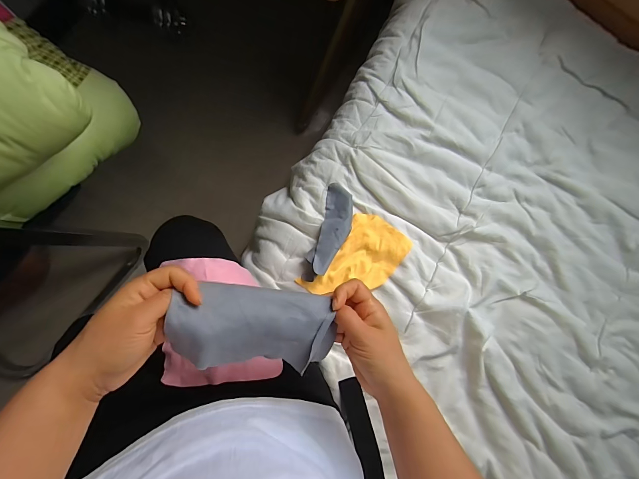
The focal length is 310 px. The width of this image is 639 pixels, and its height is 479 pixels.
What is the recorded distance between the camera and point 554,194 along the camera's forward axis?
0.56 meters

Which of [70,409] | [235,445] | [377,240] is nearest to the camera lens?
[70,409]

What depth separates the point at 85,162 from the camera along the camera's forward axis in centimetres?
47.7

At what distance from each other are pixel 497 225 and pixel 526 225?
5.8cm

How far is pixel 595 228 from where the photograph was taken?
560 mm

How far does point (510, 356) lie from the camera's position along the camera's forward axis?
52.3cm

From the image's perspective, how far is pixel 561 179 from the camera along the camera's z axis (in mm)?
557

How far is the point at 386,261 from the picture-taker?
50.8 cm

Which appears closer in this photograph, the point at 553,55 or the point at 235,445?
the point at 235,445

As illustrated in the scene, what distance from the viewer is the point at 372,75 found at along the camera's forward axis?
0.56 metres

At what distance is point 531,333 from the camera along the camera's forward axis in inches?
20.68

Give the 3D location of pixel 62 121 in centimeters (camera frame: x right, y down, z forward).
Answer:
(-27.8, -12.8, 33.8)

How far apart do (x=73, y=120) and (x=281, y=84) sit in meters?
0.72

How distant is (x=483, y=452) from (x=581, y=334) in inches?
10.30

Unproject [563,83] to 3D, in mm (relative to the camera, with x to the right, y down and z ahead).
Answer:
(446, -286, 571)

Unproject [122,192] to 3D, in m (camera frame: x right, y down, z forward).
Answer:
(-0.642, -0.152, 1.016)

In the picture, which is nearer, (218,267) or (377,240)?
(218,267)

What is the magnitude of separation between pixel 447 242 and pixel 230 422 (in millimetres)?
418

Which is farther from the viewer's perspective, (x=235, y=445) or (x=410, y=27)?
(x=410, y=27)

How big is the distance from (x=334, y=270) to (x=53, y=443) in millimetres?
359

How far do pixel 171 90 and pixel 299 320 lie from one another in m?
1.03

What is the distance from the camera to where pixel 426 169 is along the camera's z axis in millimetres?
531

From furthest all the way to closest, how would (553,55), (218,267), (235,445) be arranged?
(553,55)
(218,267)
(235,445)
